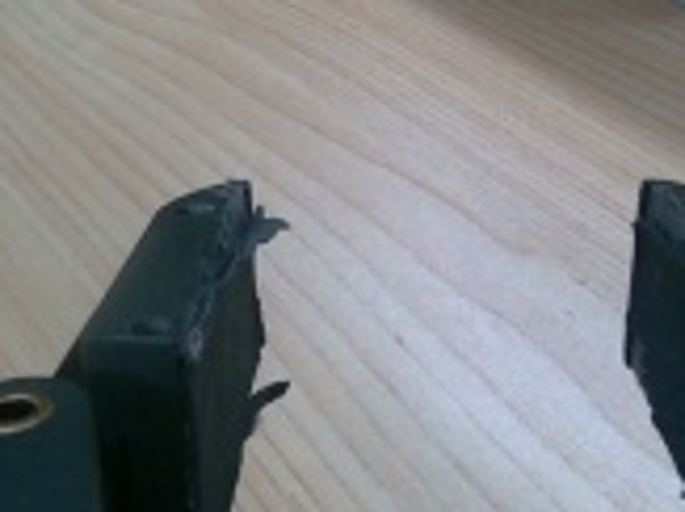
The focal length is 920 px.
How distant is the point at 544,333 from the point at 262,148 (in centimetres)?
9.2

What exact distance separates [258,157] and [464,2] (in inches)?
2.83

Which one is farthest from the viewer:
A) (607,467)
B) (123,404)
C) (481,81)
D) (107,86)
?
(107,86)

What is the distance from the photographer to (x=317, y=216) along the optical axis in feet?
0.737

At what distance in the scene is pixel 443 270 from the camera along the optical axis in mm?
207

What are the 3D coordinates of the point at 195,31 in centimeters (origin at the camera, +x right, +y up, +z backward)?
(-4.4, 6.8, -27.3)

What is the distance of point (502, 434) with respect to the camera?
0.602 feet

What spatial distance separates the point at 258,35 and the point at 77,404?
0.207 metres

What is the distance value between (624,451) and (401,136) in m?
0.096

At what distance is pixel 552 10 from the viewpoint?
238 millimetres

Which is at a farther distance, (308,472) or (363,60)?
(363,60)

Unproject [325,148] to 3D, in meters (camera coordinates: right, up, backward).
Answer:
(-0.004, 0.028, -0.235)

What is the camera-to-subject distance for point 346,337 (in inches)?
8.07

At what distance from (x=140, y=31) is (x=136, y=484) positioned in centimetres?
22.7

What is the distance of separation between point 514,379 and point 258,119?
0.103 metres

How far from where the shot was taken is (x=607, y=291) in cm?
19.3

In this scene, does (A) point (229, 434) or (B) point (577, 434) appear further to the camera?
(B) point (577, 434)

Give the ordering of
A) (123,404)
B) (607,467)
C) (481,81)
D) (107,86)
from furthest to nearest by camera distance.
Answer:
(107,86) > (481,81) > (607,467) > (123,404)

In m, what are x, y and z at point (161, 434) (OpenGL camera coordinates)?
(-0.014, -0.014, -0.074)

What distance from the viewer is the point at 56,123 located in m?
0.269

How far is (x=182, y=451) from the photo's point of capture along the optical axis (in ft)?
0.245

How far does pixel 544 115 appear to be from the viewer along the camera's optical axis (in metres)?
0.221

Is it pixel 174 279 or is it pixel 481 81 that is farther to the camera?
pixel 481 81
